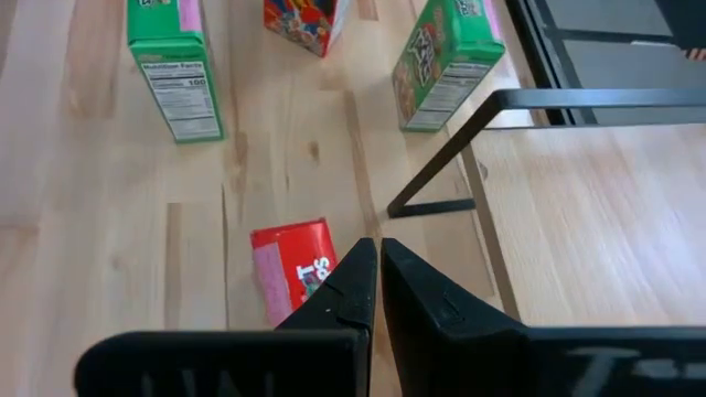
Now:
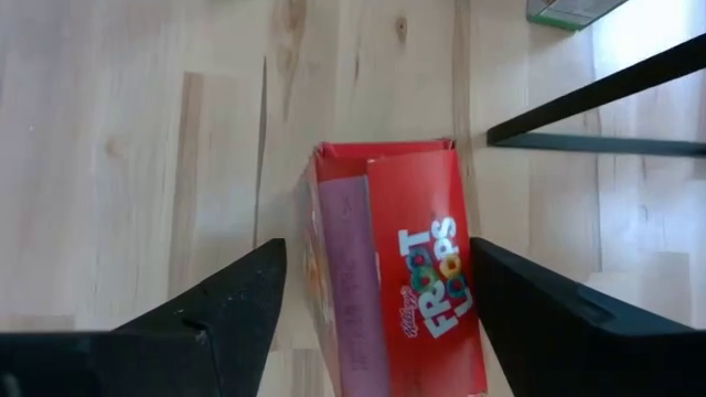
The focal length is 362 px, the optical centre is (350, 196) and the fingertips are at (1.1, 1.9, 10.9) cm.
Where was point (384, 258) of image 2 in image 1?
[290, 281]
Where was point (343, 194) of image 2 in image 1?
[266, 253]
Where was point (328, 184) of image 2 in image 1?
[258, 250]
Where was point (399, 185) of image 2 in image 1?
[297, 246]
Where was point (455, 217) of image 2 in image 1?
[327, 256]
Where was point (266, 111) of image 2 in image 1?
[226, 221]
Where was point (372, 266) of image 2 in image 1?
[284, 286]
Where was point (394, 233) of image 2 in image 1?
[294, 268]
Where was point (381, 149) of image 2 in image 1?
[286, 228]
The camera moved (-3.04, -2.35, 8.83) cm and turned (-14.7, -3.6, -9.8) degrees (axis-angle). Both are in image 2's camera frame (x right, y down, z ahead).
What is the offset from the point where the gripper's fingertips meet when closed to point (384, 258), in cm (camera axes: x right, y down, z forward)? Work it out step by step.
Same point in image 1: (290, 281)
Lens distortion: small
With the camera's turn undone = (290, 281) rotated by (14.7, 3.6, 9.8) degrees = (309, 178)
Shift in y = 178 - 258 = -80 px
Pixels from centre = 178 - 196 = -18 px
Depth = (focal length * move down - pixels from centre * move ahead) / shift = (362 * (-2.35) - (-18) * 8.83) / (-80) = (-850.7 - (-158.94)) / (-80) = -691.76 / (-80) = 8.6 cm
Right of the camera = (x - centre x) * depth / focal length = (384 - 350) * 8.6 / 362 = 0.8 cm
Down from the camera = (y - centre y) * depth / focal length = (258 - 196) * 8.6 / 362 = 1.5 cm
Offset = (right, down, depth) - fingertips = (0.8, 1.5, 8.6) - (1.1, 1.9, 10.9) = (-0.3, -0.4, -2.3) cm
Would the fingertips close on that exact spot? maybe
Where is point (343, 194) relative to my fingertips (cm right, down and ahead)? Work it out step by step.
Same point in image 1: (266, 253)
Lens distortion: small
With the camera's turn undone = (266, 253) rotated by (14.7, 3.6, 9.8) degrees = (289, 147)
Shift in x = 289 - 343 = -54 px
Pixels from centre = 289 - 350 = -61 px
Depth = (focal length * move right - pixels from centre * move ahead) / shift = (362 * (-3.04) - (-61) * 8.83) / (-54) = (-1100.48 - (-538.63)) / (-54) = -561.85 / (-54) = 10.4 cm
Right of the camera = (x - centre x) * depth / focal length = (343 - 350) * 10.4 / 362 = -0.2 cm
Down from the camera = (y - centre y) * depth / focal length = (194 - 196) * 10.4 / 362 = -0.1 cm
Offset = (right, down, depth) - fingertips = (-0.2, -0.1, 10.4) - (1.1, 1.9, 10.9) = (-1.3, -2.0, -0.5) cm
Would the fingertips close on that exact spot? no
